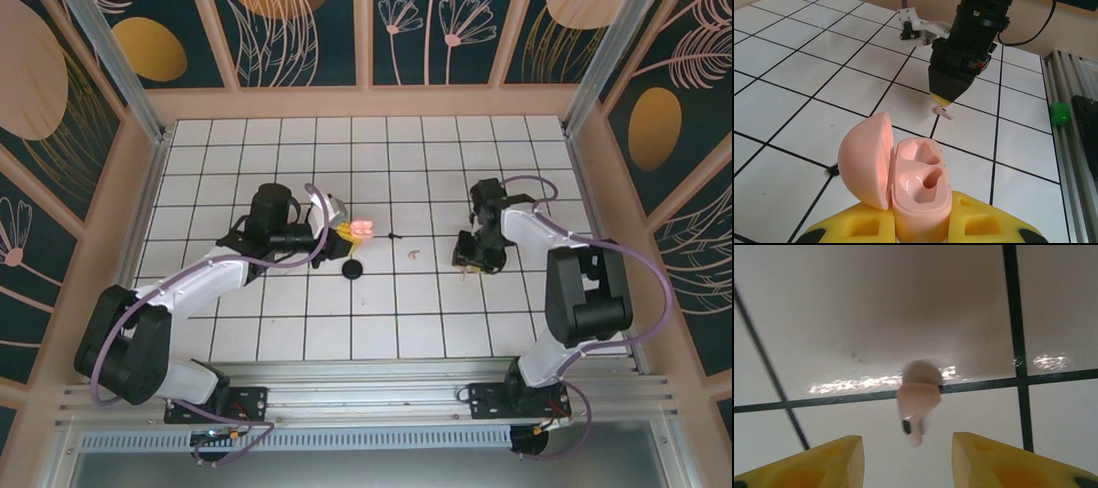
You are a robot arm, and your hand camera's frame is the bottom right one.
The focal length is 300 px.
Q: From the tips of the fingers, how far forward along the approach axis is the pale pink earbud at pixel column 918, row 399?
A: 0.022 m
